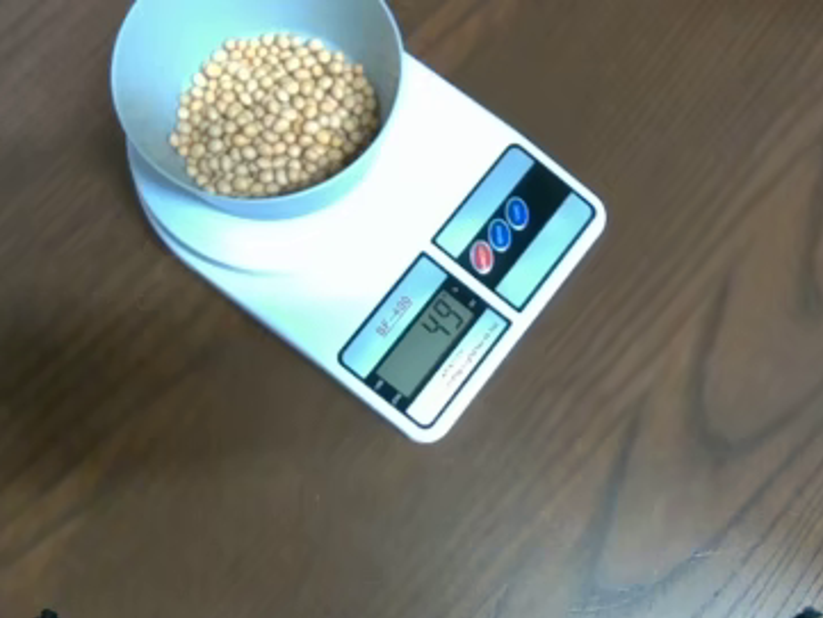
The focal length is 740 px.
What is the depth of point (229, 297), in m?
0.37
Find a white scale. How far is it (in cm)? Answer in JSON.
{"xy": [402, 283], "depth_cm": 35.4}
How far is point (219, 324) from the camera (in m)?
0.37
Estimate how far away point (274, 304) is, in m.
0.35
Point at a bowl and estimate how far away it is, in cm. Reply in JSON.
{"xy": [144, 58], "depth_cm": 31.4}
